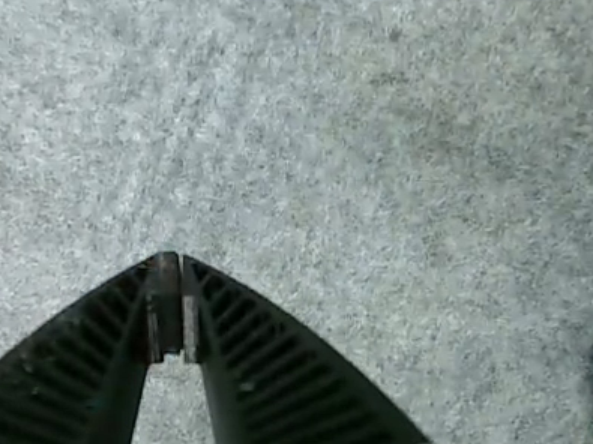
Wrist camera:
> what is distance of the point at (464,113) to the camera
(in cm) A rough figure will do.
22
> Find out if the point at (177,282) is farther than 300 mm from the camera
no
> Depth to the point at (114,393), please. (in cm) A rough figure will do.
10
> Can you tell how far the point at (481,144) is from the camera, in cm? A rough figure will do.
23
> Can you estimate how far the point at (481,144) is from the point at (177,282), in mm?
134
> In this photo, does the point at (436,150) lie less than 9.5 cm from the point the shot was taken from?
no
